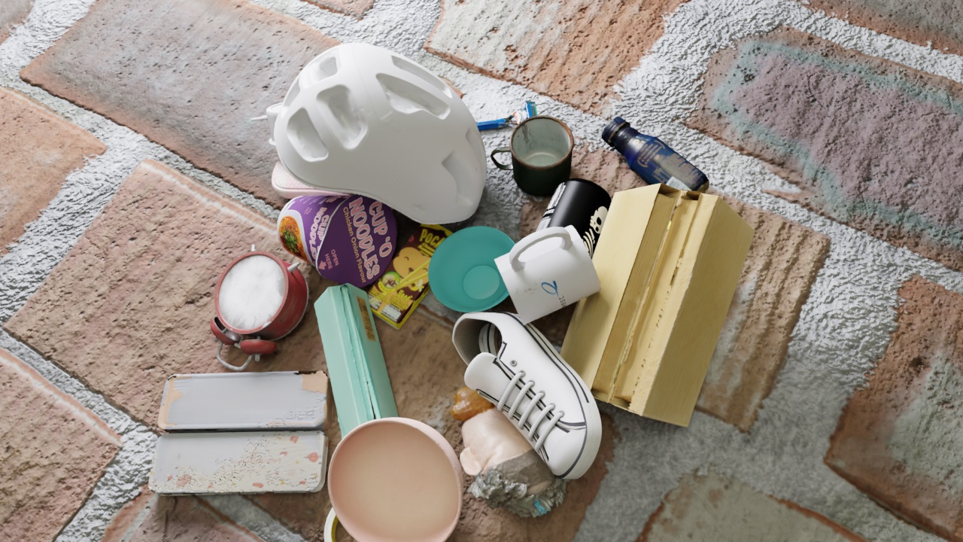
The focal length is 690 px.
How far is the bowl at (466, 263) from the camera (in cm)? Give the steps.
Edges: (473, 226), (473, 312)
Physical size ≈ 11.2 cm
Size in pixels = 312 − 226 = 86 px
Depth = focal length × physical size / size in pixels = 690 × 11.2 / 86 = 89.9 cm
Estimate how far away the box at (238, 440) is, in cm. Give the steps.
Edges: (158, 437), (327, 437)
Physical size ≈ 20.8 cm
Size in pixels = 327 − 158 = 169 px
Depth = focal length × physical size / size in pixels = 690 × 20.8 / 169 = 84.9 cm
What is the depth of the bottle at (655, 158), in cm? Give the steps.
Edges: (610, 121), (704, 192)
Physical size ≈ 16.1 cm
Size in pixels = √((704 − 610)² + (192 − 121)²) = 118 px
Depth = focal length × physical size / size in pixels = 690 × 16.1 / 118 = 94.1 cm
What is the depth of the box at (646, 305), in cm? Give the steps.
Edges: (695, 191), (620, 408)
Physical size ≈ 26.3 cm
Size in pixels = √((695 − 620)² + (408 − 191)²) = 230 px
Depth = focal length × physical size / size in pixels = 690 × 26.3 / 230 = 78.9 cm
